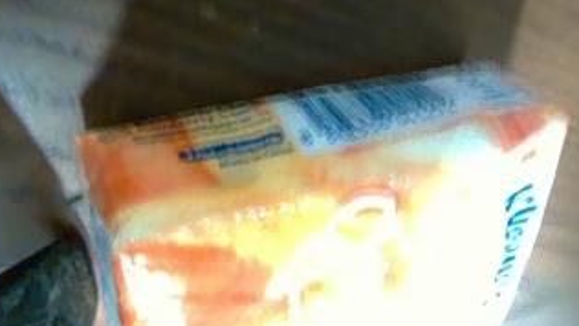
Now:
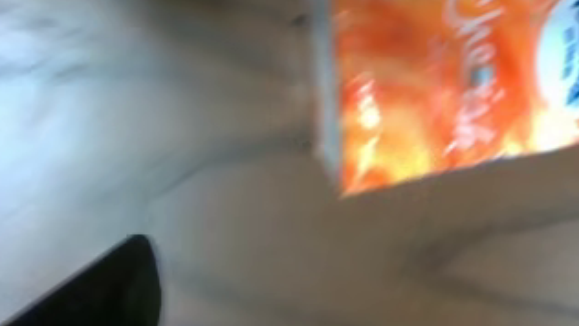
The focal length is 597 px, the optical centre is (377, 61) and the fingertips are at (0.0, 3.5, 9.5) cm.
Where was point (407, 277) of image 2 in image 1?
out of view
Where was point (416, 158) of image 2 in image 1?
out of view
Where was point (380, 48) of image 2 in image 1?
[209, 320]
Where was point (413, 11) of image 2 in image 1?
[265, 257]
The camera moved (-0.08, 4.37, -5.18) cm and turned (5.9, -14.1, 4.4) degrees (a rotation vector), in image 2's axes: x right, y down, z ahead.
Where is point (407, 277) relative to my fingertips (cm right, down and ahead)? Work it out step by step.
Same point in image 1: out of view, so can't triangulate
Depth by eye ≈ 19.4 cm
Right of the camera = (x - centre x) × depth / focal length = (407 - 377) × 19.4 / 597 = 1.0 cm
Down from the camera = (y - centre y) × depth / focal length = (277 - 61) × 19.4 / 597 = 7.0 cm
Offset = (right, down, depth) - fingertips = (1.0, 7.0, 19.4) - (0.0, 3.5, 9.5) = (1.0, 3.5, 9.9) cm
Between the fingers? no
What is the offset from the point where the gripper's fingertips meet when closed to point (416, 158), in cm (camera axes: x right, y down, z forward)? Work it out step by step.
Same point in image 1: out of view, so can't triangulate
Depth by eye ≈ 13.6 cm
Right of the camera = (x - centre x) × depth / focal length = (416 - 377) × 13.6 / 597 = 0.9 cm
Down from the camera = (y - centre y) × depth / focal length = (158 - 61) × 13.6 / 597 = 2.2 cm
Offset = (right, down, depth) - fingertips = (0.9, 2.2, 13.6) - (0.0, 3.5, 9.5) = (0.9, -1.3, 4.1) cm
Between the fingers? no
